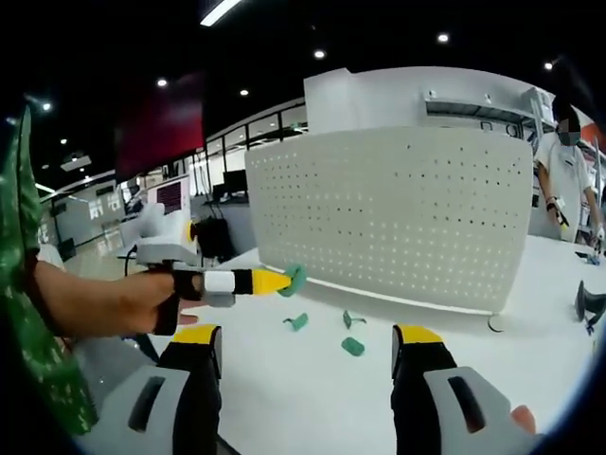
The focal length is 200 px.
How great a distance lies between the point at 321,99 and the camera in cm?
239.5

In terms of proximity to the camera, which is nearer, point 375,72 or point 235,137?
point 375,72

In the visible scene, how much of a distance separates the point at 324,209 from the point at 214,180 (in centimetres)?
551.1

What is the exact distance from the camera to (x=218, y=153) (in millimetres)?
4856

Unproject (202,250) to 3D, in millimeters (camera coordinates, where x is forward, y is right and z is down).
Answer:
(2657, -1529, 235)

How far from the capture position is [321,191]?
0.44m

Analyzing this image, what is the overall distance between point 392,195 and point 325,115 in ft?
8.71

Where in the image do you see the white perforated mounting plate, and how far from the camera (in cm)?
(397, 218), 36.3 cm

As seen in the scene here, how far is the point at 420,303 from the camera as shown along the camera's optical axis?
381 mm

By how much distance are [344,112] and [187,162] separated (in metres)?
5.05

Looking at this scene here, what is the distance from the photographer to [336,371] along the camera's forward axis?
0.27 metres

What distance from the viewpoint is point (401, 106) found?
6.669 ft

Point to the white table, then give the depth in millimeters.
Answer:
[311, 398], 220 millimeters

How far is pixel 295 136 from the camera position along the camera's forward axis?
3.56 metres

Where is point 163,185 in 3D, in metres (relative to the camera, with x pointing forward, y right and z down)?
(0.750, -0.676, -0.233)

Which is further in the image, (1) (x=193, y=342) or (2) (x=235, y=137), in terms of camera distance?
(2) (x=235, y=137)

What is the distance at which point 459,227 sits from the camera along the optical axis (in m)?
0.29

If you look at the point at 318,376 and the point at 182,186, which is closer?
the point at 318,376

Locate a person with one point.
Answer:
(567, 175)

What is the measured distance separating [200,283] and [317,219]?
33.7 centimetres
